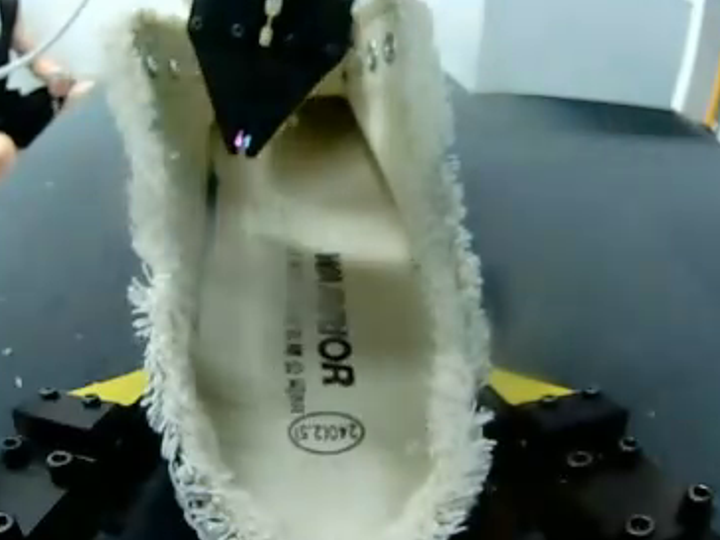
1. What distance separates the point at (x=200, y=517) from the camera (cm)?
about 7.0 cm
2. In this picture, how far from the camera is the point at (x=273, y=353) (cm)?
about 10.6 cm
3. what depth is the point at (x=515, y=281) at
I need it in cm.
about 16.1 cm
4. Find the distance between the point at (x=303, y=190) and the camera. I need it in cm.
about 15.0 cm
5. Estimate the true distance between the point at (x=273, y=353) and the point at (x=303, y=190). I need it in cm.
about 6.7 cm
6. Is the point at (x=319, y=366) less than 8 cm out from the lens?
no
